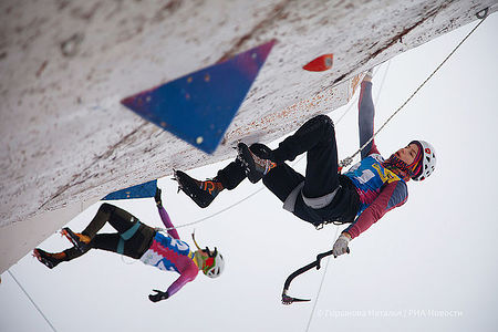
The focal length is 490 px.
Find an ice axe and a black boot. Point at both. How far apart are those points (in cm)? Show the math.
Ice axe: at (301, 271), depth ~ 252.9 cm
Black boot: at (198, 188), depth ~ 246.9 cm
Difference in the image plane ~ 68.2 cm
Depth difference = 252.9 - 246.9 = 6.0 cm
Straight-line distance = sqrt(difference in the image plane**2 + depth difference**2) = sqrt(68.2**2 + 6.0**2) = 68.5 cm
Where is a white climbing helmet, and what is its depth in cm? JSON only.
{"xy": [426, 161], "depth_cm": 277.8}
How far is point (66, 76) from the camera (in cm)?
122.8
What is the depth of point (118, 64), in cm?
126.3
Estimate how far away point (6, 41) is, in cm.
113.2
